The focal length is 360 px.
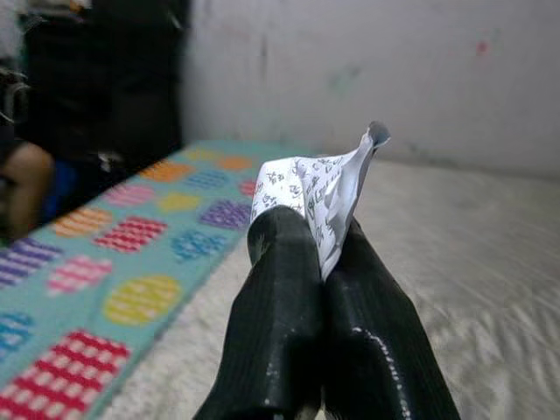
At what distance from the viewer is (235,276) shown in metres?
0.72

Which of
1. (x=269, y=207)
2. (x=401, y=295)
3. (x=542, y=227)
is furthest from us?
(x=542, y=227)

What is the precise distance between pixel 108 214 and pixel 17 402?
52.5 centimetres

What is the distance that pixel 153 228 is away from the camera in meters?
0.88

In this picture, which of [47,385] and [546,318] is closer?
[47,385]

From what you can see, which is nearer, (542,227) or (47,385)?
(47,385)

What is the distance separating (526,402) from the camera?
1.591 ft

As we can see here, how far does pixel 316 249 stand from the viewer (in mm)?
75

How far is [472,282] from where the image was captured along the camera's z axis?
2.332 feet

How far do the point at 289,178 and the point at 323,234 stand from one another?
4.4 centimetres

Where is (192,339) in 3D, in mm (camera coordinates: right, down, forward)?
(-142, 216, 582)

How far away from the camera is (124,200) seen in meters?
1.01

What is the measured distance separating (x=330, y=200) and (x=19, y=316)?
0.74 meters

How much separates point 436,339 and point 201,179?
2.677 ft

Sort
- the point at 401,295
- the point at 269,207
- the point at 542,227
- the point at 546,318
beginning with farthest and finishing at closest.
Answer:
the point at 542,227, the point at 546,318, the point at 269,207, the point at 401,295

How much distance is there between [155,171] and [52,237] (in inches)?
16.39

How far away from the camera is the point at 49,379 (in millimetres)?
516

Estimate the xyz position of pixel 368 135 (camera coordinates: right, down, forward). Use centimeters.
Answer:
(1.8, -1.5, 7.3)

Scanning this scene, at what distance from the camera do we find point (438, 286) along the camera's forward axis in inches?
27.49

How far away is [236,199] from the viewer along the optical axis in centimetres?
102.8

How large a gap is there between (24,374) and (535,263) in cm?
96.4

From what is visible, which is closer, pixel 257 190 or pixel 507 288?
pixel 257 190

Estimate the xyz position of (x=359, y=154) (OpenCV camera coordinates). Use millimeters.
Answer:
(17, -11, 76)
